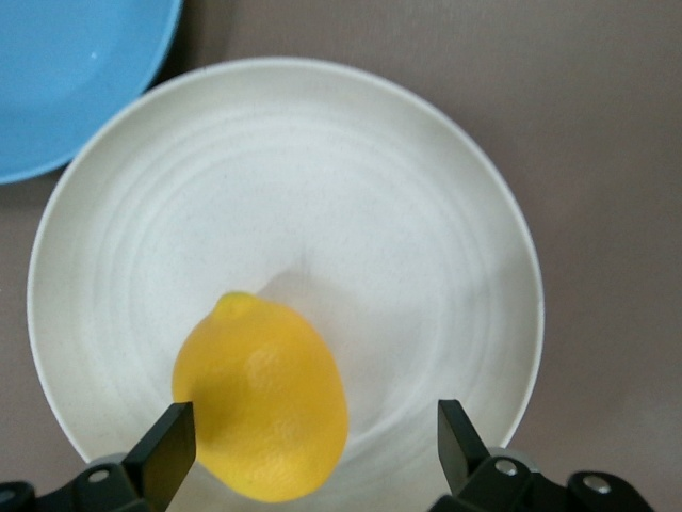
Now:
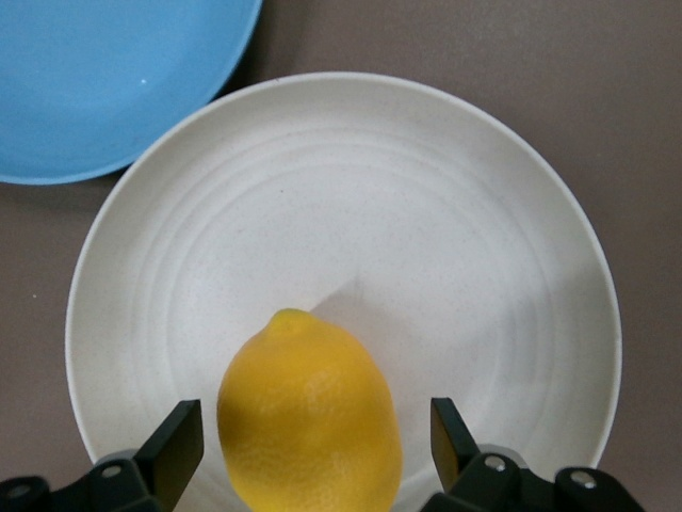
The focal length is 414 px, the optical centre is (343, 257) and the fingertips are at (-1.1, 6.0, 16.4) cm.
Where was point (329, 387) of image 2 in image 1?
[268, 364]
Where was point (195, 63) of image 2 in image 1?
[128, 51]
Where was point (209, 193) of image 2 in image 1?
[155, 182]
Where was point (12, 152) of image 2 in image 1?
out of view
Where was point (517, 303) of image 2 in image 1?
[455, 271]
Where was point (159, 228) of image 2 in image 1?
[109, 220]
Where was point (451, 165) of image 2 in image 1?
[386, 143]
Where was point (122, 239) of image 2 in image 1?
[73, 233]
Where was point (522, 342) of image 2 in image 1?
[461, 307]
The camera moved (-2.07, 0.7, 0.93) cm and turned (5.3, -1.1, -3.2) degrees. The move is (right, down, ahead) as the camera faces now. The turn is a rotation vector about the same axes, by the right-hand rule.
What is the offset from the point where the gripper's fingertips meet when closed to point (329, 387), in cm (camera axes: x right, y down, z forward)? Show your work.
Match in image 1: (268, 364)
Lens distortion: small
With the camera's turn undone = (268, 364) rotated by (-5.3, 1.1, 3.2) degrees = (267, 401)
Disparity in x = 267 - 329 = -62 px
Pixels from centre = 267 - 343 = -76 px
Depth = (focal length × move right - pixels from centre × move ahead) / disparity = (414 × (-2.07) - (-76) × 0.93) / (-62) = (-856.98 - (-70.68)) / (-62) = -786.3 / (-62) = 12.7 cm
Right of the camera = (x - centre x) × depth / focal length = (329 - 343) × 12.7 / 414 = -0.4 cm
Down from the camera = (y - centre y) × depth / focal length = (387 - 257) × 12.7 / 414 = 4.0 cm
Offset = (right, down, depth) - fingertips = (-0.4, 4.0, 12.7) - (-1.1, 6.0, 16.4) = (0.7, -2.0, -3.7) cm
Is that point where the fingertips would close? no
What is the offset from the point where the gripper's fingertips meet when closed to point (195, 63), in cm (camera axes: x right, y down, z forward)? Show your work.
Match in image 1: (128, 51)
Lens distortion: small
With the camera's turn undone = (128, 51) rotated by (-5.3, 1.1, 3.2) degrees = (157, 88)
Disparity in x = 157 - 195 = -38 px
Pixels from centre = 157 - 343 = -186 px
Depth = (focal length × move right - pixels from centre × move ahead) / disparity = (414 × (-2.07) - (-186) × 0.93) / (-38) = (-856.98 - (-172.98)) / (-38) = -684 / (-38) = 18.0 cm
Right of the camera = (x - centre x) × depth / focal length = (195 - 343) × 18.0 / 414 = -6.4 cm
Down from the camera = (y - centre y) × depth / focal length = (63 - 257) × 18.0 / 414 = -8.4 cm
Offset = (right, down, depth) - fingertips = (-6.4, -8.4, 18.0) - (-1.1, 6.0, 16.4) = (-5.3, -14.4, 1.6) cm
Is that point where the fingertips would close? no
